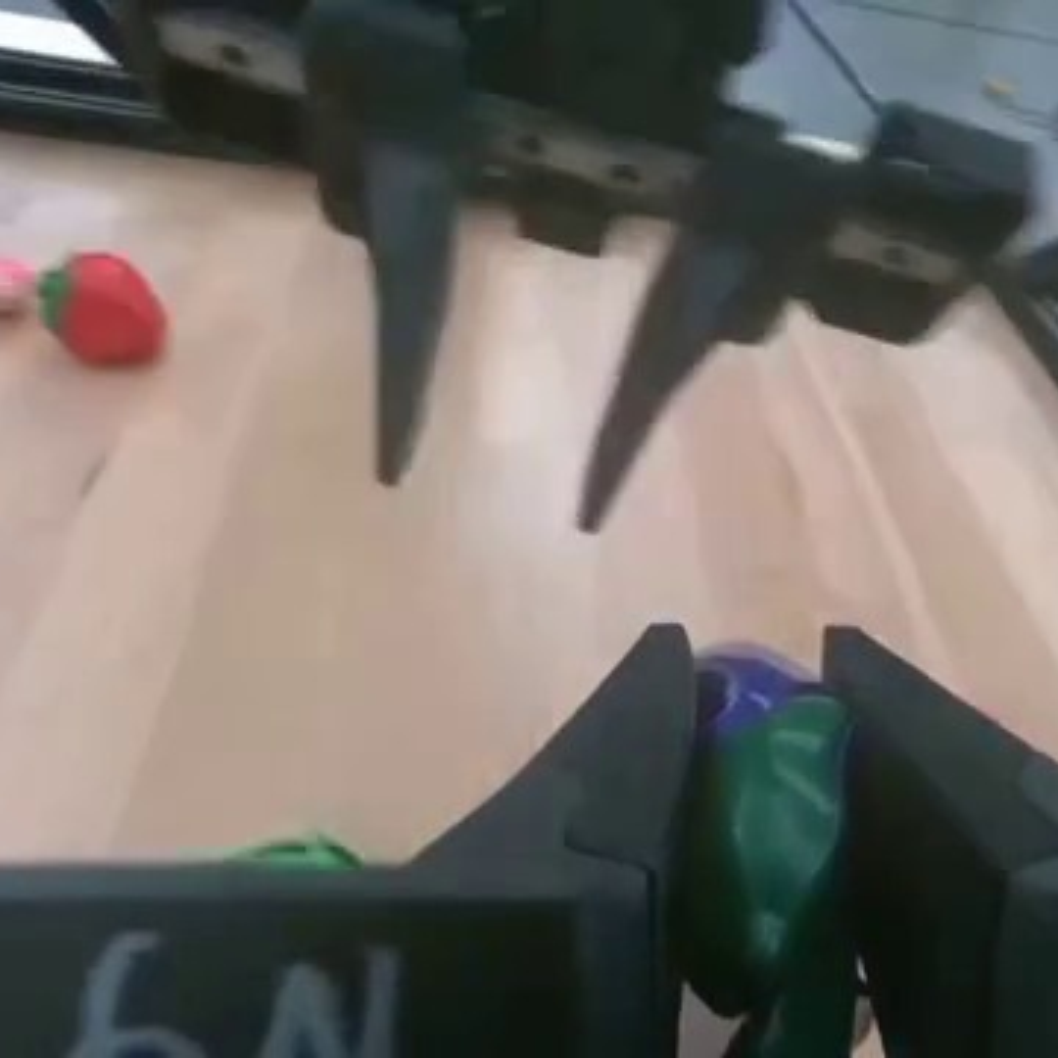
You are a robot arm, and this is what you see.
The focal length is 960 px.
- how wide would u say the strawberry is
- 1.6 inches
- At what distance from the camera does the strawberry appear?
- 15.4 inches
